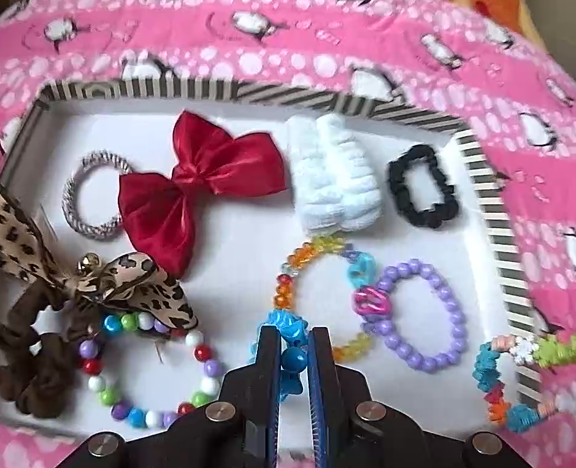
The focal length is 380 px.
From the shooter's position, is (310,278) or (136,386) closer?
(136,386)

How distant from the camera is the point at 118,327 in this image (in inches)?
6.78

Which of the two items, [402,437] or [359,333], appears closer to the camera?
[402,437]

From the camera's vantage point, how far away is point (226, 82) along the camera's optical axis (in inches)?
9.61

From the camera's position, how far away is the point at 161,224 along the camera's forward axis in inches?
8.22

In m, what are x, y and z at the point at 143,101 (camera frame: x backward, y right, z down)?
(-0.251, -0.105, -0.098)

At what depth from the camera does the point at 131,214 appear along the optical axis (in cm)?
20.6

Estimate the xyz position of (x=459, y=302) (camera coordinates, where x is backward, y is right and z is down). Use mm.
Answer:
(-233, 115, 45)

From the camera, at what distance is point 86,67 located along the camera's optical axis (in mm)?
268

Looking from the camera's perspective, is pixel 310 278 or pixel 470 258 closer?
pixel 310 278

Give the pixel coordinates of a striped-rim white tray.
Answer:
(498, 217)

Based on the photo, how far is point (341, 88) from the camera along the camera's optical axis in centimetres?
29.6

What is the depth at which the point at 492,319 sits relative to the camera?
222 millimetres

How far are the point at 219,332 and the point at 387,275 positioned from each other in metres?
0.106

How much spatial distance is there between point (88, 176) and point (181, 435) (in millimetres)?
211

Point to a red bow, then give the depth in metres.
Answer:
[198,182], 0.220 metres

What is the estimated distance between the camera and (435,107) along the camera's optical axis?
0.314 meters

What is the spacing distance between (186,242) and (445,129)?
0.711 feet

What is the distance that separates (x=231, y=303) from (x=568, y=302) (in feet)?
0.896

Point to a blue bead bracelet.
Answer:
(290,333)
